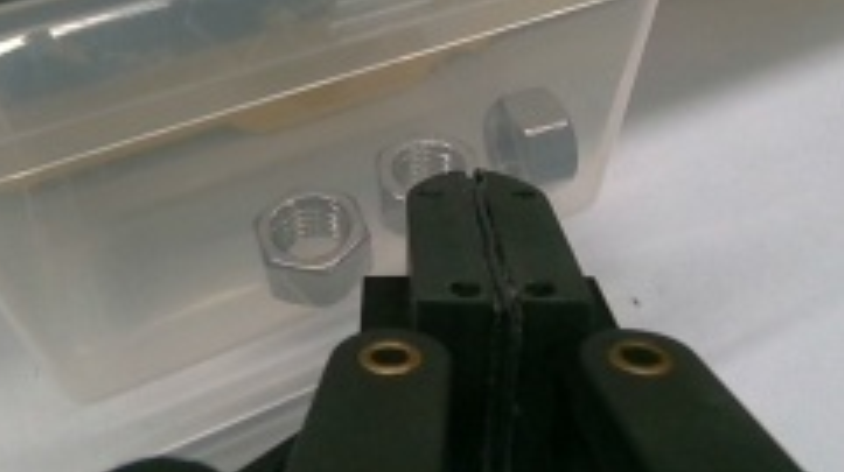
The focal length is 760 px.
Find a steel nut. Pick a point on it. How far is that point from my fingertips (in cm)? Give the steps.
Where the fingertips would meet: pixel (457, 242), depth ≈ 11.4 cm
Steel nut: pixel (313, 229), depth ≈ 14.6 cm
Ahead = object depth - fingertip depth = 14.6 - 11.4 = 3.2 cm
Right of the fingertips ≈ -2.5 cm
Down from the fingertips ≈ 0.0 cm
Distance = √(ahead² + right² + down²) = √(3.2² + (-2.5)² + 0.0²) = 4.1 cm
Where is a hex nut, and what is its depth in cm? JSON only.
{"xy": [414, 159], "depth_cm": 14.2}
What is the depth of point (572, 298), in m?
0.08
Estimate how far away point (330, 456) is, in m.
0.06
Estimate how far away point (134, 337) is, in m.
0.15
